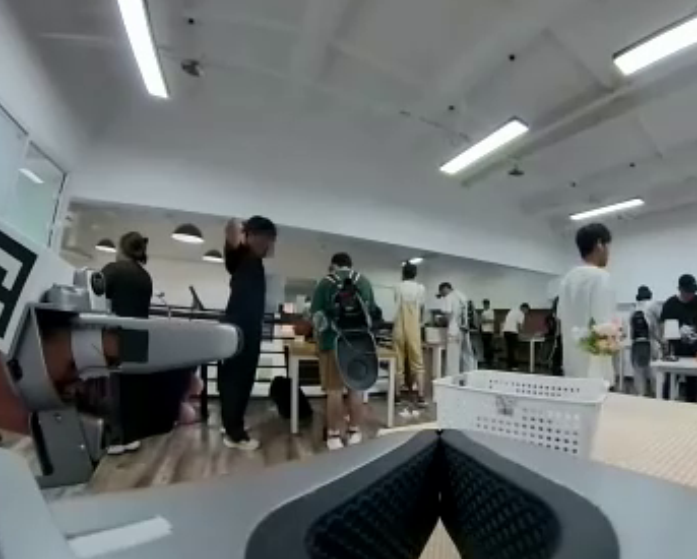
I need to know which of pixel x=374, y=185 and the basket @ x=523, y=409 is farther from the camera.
Probably pixel x=374, y=185.
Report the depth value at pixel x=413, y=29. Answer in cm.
Roughly 224.5 cm from the viewpoint.
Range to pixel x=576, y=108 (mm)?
The camera is 2404 mm from pixel x=576, y=108.
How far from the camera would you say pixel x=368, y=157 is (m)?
I'd say 4.125 m.
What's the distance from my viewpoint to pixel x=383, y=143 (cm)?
It's about 411.9 cm away.
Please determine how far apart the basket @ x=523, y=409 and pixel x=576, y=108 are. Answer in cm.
Around 352.7 cm, point to point.
